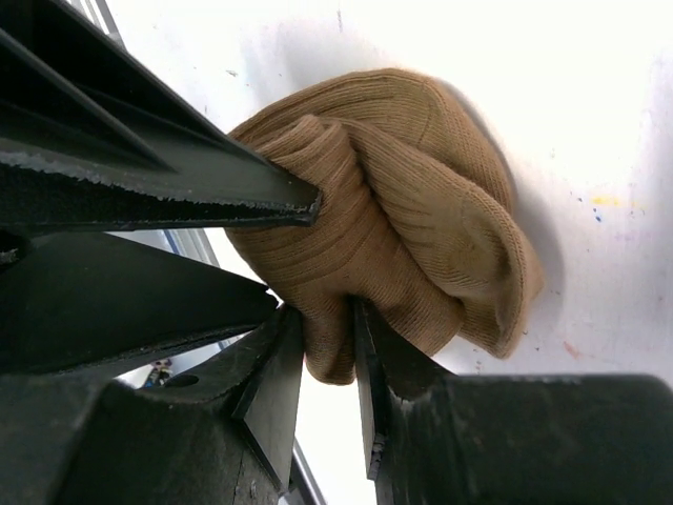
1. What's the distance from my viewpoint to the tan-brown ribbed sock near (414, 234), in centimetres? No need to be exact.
13 centimeters
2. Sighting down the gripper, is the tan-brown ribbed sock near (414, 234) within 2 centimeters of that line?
No
